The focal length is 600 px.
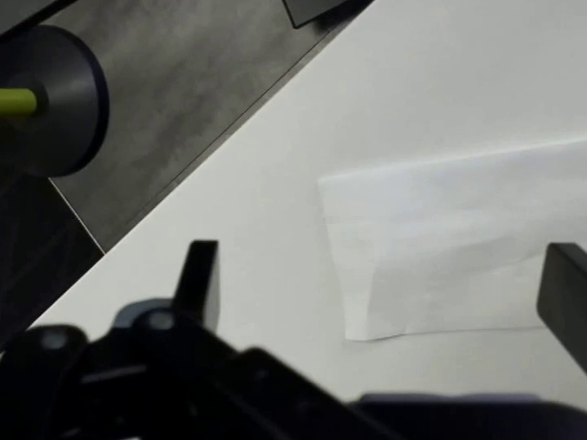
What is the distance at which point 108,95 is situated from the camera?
1286 mm

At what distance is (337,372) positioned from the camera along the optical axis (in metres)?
0.312

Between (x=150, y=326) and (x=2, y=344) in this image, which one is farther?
(x=2, y=344)

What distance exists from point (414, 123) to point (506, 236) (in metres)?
0.065

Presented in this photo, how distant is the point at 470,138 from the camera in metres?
0.267

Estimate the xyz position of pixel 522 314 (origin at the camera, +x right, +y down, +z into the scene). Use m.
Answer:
(0.102, 0.042, 0.277)

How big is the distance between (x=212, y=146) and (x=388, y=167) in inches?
38.36

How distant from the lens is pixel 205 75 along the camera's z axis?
1.202 m

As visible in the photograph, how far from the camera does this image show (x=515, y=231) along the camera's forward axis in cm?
27.0

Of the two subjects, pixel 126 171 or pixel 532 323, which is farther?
pixel 126 171

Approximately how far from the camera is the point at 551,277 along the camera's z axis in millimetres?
158

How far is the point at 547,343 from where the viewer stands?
276mm

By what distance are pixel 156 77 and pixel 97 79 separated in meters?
0.142

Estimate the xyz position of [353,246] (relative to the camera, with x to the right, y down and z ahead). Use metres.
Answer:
(0.029, 0.013, 0.294)

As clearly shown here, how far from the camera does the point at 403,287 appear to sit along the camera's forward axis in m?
0.291

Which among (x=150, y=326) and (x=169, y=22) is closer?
(x=150, y=326)

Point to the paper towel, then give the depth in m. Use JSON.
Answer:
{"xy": [473, 241], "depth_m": 0.276}

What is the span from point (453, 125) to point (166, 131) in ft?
3.458
